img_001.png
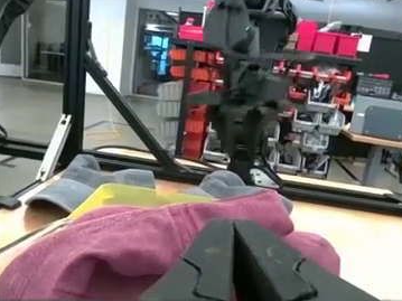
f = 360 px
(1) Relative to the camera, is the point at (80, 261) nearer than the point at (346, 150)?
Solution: Yes
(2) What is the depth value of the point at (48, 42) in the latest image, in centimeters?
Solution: Roughly 451.3cm
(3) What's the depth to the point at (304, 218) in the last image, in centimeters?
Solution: Roughly 64.1cm
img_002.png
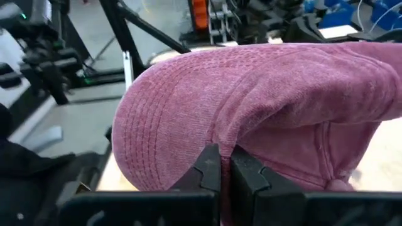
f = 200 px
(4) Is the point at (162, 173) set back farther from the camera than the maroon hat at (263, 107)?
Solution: Yes
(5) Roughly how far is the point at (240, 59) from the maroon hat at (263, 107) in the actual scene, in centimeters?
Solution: Roughly 4.4cm
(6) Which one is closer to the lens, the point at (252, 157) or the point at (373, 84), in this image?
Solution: The point at (252, 157)
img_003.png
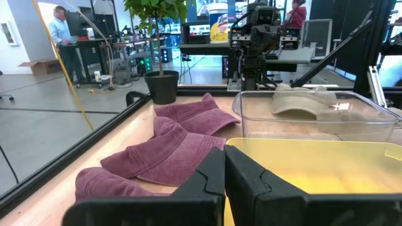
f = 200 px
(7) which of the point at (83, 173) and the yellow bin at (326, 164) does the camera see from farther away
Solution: The yellow bin at (326, 164)
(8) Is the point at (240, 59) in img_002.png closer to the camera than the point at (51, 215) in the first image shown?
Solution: Yes
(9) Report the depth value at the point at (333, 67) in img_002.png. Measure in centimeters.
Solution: Roughly 12.2cm
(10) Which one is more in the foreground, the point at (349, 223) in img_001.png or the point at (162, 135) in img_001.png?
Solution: The point at (349, 223) in img_001.png
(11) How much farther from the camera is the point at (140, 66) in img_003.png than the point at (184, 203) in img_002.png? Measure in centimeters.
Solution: 514.8cm
